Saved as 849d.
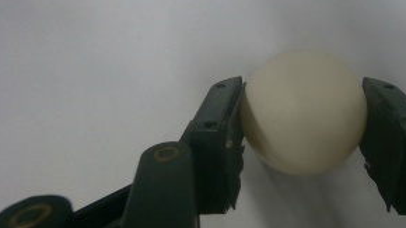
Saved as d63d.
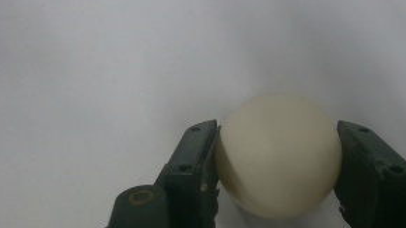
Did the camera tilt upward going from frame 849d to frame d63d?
yes
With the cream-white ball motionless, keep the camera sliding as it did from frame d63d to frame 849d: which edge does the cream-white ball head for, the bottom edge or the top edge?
the top edge
